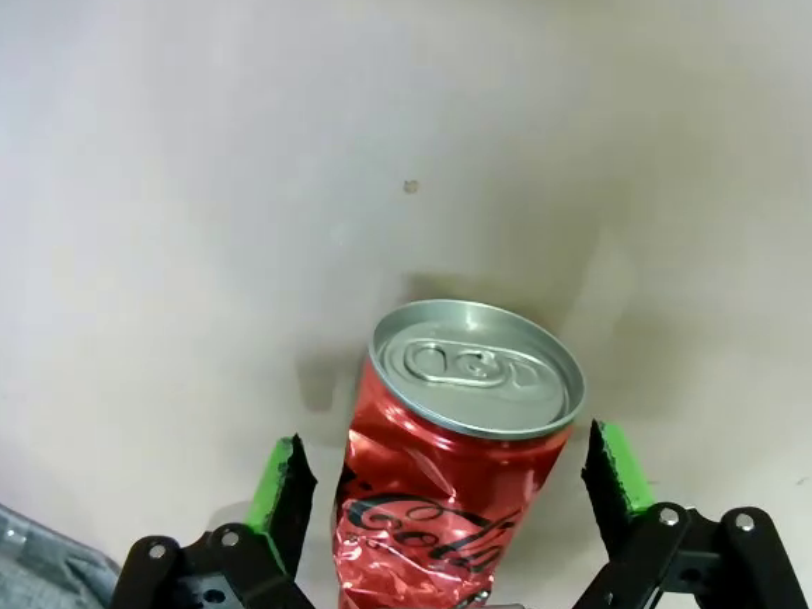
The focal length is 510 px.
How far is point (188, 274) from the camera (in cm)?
13.5
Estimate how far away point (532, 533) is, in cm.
18.2
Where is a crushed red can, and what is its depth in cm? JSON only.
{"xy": [469, 403], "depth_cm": 11.0}
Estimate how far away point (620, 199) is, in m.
0.118
